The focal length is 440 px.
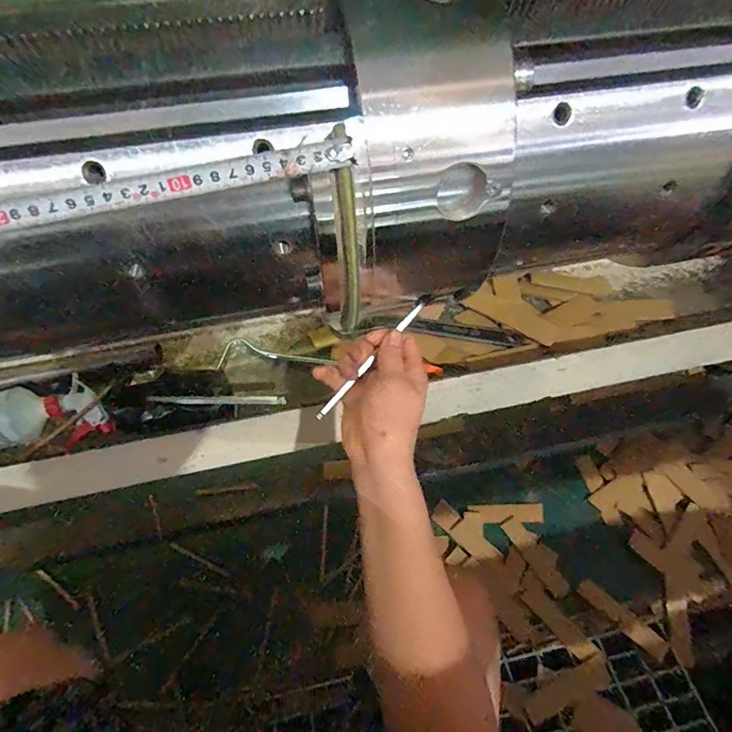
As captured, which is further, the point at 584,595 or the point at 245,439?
the point at 584,595

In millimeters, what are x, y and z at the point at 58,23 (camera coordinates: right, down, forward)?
(-206, -229, 295)

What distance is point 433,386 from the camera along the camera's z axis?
0.580 metres

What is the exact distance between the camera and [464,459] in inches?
37.04

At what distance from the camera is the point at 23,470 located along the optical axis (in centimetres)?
52.2

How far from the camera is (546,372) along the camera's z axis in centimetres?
61.7

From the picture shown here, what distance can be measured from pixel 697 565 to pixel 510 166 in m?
0.879

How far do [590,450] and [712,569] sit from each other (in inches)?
11.31

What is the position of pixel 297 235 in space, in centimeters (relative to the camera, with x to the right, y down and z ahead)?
(-5.8, -11.0, 37.2)

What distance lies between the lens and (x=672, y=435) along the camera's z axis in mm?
925

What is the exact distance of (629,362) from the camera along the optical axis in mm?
661

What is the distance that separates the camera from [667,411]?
0.934 metres

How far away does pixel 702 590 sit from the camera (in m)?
0.815

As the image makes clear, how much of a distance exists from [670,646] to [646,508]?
0.241m

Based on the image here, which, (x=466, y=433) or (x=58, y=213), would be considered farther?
(x=466, y=433)

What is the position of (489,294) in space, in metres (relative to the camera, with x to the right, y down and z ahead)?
(0.202, -0.117, 0.723)

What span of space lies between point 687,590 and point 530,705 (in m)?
0.374

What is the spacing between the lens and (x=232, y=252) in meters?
0.363

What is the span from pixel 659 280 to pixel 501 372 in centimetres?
37.2

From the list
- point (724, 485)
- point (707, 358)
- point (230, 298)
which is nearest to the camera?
point (230, 298)

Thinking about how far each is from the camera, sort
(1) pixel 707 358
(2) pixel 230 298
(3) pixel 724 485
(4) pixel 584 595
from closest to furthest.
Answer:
(2) pixel 230 298 → (1) pixel 707 358 → (4) pixel 584 595 → (3) pixel 724 485

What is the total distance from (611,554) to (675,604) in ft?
0.431

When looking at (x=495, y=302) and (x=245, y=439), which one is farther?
(x=495, y=302)
